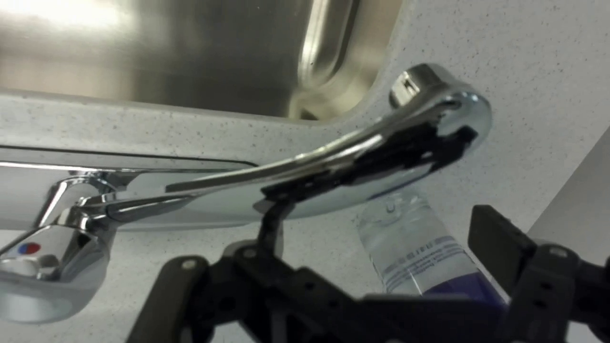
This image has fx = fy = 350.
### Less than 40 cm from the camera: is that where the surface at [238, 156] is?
Yes.

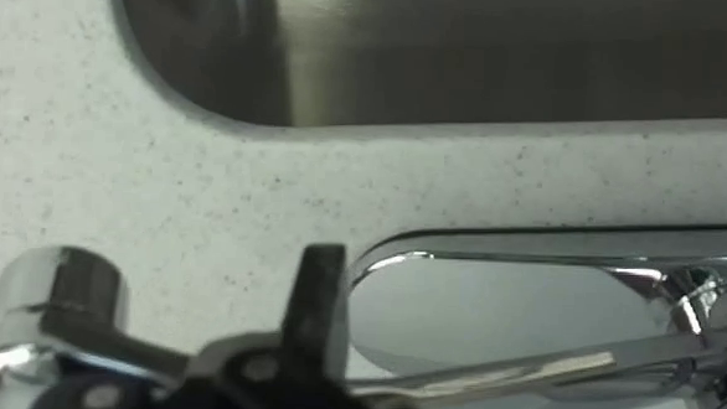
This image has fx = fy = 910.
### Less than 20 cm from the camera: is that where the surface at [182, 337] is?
No.

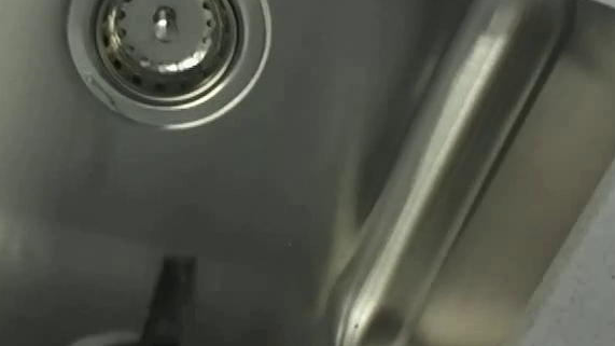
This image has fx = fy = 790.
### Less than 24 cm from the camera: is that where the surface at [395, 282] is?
No.

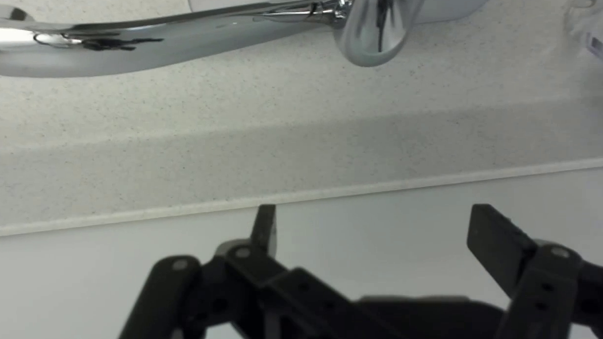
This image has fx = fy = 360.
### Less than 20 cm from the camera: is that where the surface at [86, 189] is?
No.

